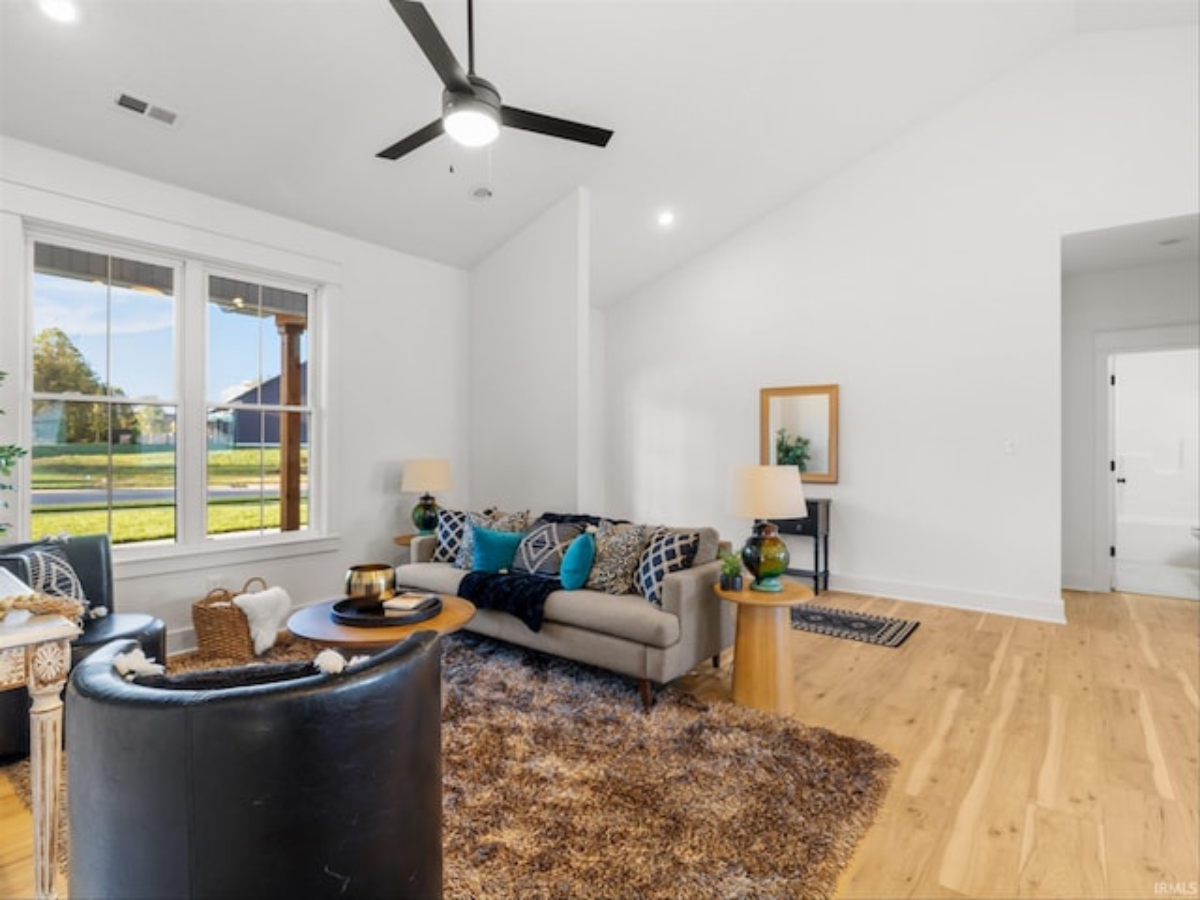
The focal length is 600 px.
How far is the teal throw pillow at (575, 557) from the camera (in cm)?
333.6
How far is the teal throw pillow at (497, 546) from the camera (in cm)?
379.1
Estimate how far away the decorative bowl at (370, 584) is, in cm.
287.3
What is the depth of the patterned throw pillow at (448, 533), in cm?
411.7
